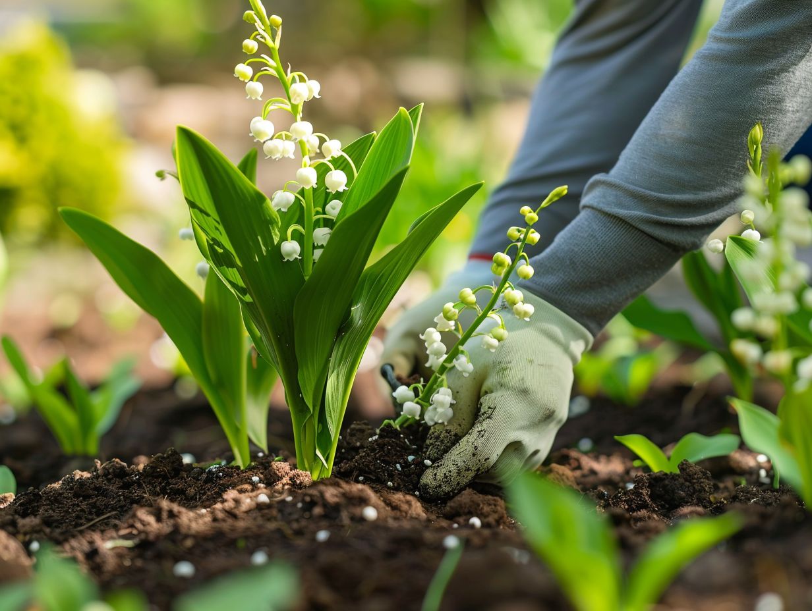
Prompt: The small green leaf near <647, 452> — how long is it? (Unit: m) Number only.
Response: 0.051

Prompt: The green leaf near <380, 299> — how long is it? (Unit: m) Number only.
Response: 0.200

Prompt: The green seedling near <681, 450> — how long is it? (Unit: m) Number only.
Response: 0.086

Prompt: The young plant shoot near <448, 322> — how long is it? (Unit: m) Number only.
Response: 0.188

